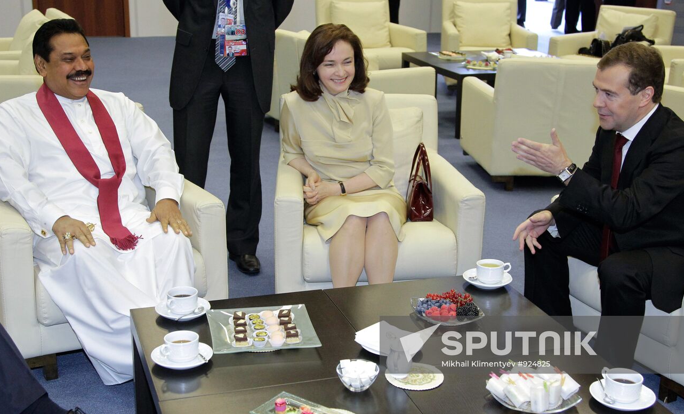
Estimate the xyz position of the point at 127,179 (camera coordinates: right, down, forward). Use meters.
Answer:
(-0.88, -0.11, 3.18)

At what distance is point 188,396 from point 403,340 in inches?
23.2

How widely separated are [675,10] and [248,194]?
27.9 ft

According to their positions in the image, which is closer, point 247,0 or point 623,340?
point 623,340

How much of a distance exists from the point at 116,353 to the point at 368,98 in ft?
5.03

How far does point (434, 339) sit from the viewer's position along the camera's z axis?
2281 mm

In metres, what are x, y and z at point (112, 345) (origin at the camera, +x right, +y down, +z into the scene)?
(-0.83, 0.50, 2.81)

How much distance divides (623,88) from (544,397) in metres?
1.32

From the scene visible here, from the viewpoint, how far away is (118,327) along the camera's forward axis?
2785mm

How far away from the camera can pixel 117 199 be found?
3.07 m

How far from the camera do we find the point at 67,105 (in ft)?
10.2

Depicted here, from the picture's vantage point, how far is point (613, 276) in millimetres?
2690

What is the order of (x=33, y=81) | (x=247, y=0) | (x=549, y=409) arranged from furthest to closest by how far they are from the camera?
(x=33, y=81)
(x=247, y=0)
(x=549, y=409)

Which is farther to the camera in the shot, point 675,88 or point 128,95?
point 128,95

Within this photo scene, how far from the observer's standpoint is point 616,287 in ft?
8.83

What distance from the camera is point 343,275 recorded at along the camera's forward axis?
313cm

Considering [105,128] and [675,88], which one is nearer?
[105,128]

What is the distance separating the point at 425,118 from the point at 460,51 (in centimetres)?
367

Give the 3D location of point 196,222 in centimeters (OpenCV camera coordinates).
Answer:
(-57, 6, 302)

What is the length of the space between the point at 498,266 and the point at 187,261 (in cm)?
115

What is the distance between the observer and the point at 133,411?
272 centimetres

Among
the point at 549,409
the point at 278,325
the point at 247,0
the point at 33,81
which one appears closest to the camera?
the point at 549,409

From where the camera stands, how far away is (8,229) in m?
2.65
